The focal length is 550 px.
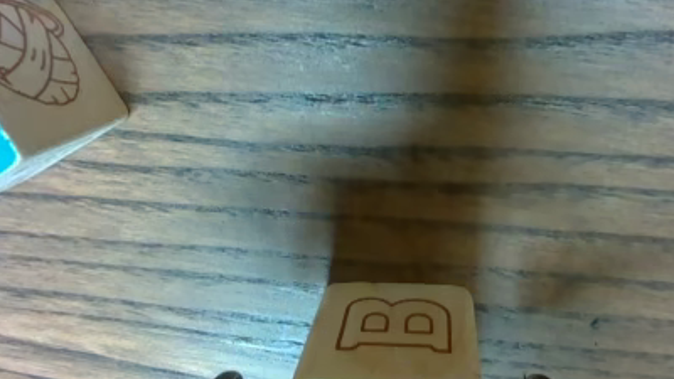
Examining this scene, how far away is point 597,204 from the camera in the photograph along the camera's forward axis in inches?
3.84

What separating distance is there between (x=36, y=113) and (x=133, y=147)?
2.5 centimetres

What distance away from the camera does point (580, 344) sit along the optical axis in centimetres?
10.8

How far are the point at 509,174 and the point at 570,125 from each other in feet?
0.044

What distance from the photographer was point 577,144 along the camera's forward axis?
9.4cm

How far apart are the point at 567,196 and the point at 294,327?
0.062 m

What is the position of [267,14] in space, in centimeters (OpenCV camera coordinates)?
(-1.2, -3.0, 9.6)

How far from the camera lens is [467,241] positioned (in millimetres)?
104

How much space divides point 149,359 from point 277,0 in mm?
84

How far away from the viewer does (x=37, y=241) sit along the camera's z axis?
12.0 cm

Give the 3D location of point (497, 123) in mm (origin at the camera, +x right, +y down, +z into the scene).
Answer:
(29, -12, 95)

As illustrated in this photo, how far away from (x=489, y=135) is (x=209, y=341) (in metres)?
0.074

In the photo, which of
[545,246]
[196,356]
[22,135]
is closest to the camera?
[22,135]

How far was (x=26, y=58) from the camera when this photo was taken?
3.45 inches

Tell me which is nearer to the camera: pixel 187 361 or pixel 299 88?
pixel 299 88

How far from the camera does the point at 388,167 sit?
10.2 cm

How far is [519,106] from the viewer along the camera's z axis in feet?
0.308

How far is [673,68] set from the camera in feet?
0.288

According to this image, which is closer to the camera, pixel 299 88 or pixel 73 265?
pixel 299 88

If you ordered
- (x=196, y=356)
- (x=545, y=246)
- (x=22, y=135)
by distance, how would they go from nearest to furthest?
(x=22, y=135)
(x=545, y=246)
(x=196, y=356)

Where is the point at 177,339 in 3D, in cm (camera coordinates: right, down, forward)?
(-3.5, 3.3, 12.3)

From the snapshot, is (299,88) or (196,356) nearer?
(299,88)

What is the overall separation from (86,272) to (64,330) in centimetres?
1.8
